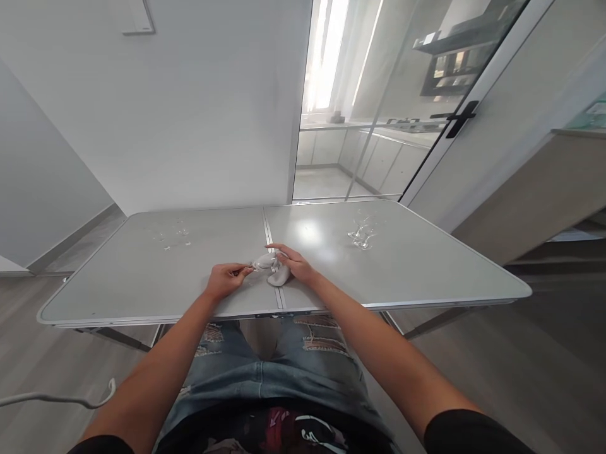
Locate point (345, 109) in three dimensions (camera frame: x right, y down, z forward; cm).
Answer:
(50.4, -193.4, 265.2)

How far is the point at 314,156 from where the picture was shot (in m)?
3.007

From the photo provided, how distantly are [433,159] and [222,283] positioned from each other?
1.290 meters

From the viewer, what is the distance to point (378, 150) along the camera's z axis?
2278 mm

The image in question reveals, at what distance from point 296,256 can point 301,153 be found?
2.878 meters

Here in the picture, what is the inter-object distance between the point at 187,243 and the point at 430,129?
248.4cm

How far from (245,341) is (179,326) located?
0.828 feet

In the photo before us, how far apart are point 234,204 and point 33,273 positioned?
2.055 m

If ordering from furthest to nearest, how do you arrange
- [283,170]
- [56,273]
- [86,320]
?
[56,273] > [283,170] > [86,320]

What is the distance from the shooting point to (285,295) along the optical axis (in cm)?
49.8

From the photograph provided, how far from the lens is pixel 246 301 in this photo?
46.6 cm

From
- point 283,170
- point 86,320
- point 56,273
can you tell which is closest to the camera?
point 86,320

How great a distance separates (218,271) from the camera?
43.2 cm

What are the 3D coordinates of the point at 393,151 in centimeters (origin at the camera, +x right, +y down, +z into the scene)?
(82.1, -95.0, 212.5)

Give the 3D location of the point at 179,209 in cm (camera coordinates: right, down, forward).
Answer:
(-46.3, -9.0, 65.5)

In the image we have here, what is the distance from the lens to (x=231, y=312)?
434mm

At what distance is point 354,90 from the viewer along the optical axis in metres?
2.575

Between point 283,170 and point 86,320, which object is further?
point 283,170

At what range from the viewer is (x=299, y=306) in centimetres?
47.7

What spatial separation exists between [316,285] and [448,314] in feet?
1.859

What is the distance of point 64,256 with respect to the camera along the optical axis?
1301 millimetres

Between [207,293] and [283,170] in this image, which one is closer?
[207,293]

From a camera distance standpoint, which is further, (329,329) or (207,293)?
(329,329)
